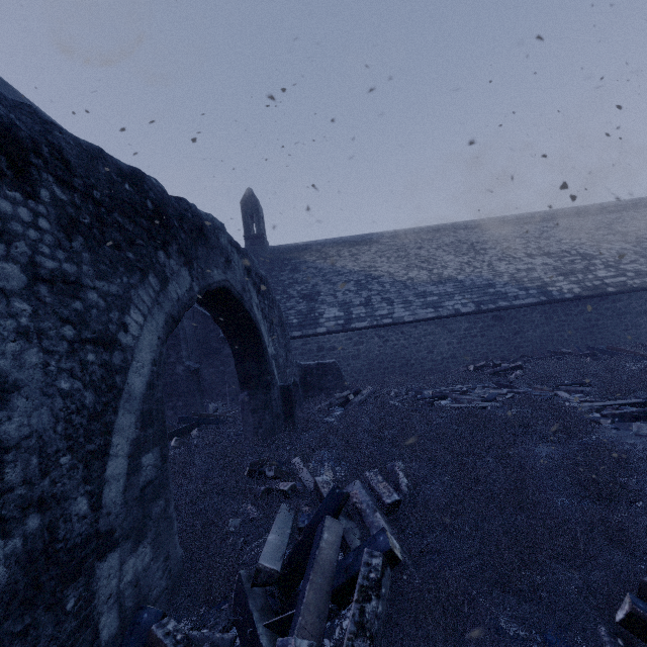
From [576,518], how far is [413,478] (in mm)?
1875

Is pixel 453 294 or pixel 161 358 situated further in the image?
pixel 453 294

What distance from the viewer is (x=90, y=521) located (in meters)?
2.29

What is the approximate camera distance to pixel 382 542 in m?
2.93

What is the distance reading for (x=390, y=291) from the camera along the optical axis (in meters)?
16.5

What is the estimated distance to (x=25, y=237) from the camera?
2.11 m

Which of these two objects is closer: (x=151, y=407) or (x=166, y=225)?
(x=151, y=407)

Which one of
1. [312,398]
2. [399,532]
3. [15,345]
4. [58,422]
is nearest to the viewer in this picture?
[15,345]

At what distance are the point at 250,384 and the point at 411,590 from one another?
5862mm

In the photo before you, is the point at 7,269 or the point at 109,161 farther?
the point at 109,161

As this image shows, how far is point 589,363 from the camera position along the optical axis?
11.3m

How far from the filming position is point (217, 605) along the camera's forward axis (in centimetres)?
307

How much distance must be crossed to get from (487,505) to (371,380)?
11.1 meters

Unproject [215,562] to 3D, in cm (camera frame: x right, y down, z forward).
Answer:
(-121, 269, 364)

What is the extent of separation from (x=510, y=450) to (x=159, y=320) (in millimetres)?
5404

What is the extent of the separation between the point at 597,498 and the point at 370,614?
3444 millimetres

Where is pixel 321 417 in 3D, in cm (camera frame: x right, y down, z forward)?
(-5, 286, 989)

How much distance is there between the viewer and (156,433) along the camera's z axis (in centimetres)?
318

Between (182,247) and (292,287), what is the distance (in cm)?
1354

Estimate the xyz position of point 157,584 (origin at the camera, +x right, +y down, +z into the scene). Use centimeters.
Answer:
(-149, 234, 290)

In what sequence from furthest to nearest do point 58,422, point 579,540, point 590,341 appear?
point 590,341 → point 579,540 → point 58,422

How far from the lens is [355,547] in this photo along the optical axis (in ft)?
11.0

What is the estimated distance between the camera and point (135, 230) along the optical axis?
3.27 m
